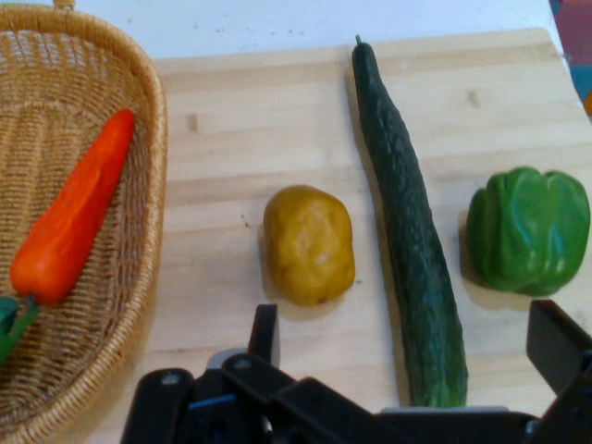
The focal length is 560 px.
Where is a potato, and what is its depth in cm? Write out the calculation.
Position in the image: (308, 244)
Edges: (303, 185), (314, 305)
Span in the image = sqrt((314 - 303)**2 + (305 - 185)**2) = 121 px
Real span ~ 8.6 cm
Depth = focal length * real span / span in the image = 560 * 8.6 / 121 = 39.8 cm
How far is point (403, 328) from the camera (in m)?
0.37
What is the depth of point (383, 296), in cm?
40.7
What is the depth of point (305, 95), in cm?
50.2
